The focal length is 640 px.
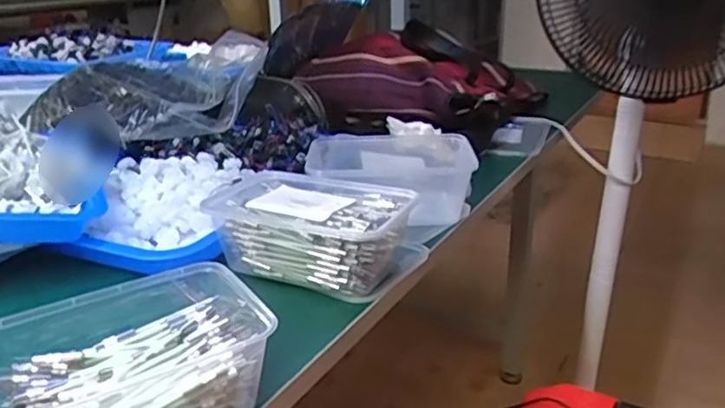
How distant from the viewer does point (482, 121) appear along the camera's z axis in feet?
2.811

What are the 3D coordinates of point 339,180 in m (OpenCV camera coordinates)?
(-0.022, -0.022, 0.600)

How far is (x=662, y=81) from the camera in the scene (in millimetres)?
760

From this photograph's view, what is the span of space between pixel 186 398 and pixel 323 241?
17.5cm

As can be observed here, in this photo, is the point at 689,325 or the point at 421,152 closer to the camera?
the point at 421,152

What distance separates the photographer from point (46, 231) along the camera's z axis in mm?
559

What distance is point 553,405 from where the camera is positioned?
0.722m

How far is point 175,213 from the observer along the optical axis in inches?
24.46

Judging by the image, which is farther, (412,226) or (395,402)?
(395,402)

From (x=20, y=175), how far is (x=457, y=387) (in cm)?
109.2

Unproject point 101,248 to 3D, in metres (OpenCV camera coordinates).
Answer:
(-0.229, 0.039, 0.561)

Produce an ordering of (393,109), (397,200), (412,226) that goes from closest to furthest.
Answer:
(397,200), (412,226), (393,109)

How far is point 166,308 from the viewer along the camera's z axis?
0.475 m

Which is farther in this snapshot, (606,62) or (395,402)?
(395,402)

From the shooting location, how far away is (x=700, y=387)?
4.638 ft

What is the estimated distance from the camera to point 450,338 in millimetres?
1463

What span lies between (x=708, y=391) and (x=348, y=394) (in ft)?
2.620

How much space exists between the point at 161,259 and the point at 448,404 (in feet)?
3.352

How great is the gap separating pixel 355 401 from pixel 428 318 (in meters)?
0.248

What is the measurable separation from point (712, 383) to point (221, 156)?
1.240 metres

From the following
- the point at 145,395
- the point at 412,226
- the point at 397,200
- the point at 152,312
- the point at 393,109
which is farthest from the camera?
the point at 393,109

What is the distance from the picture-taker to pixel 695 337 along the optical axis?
4.688ft

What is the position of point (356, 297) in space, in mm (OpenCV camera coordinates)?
(-5, 76, 521)
